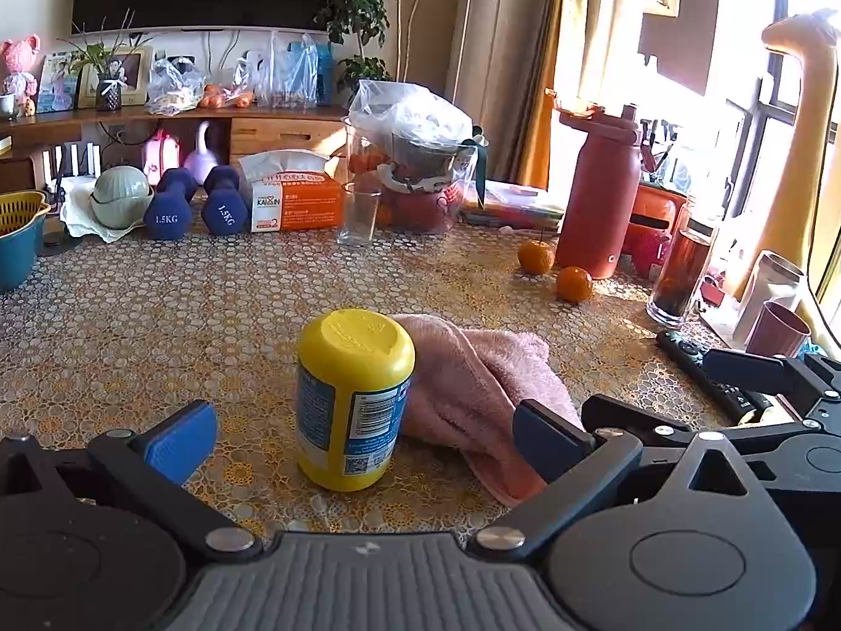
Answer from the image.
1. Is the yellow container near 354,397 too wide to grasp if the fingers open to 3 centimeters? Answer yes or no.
Yes.
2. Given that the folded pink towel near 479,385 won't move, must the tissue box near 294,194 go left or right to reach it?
Right.
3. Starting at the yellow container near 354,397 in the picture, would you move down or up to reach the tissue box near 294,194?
Up.
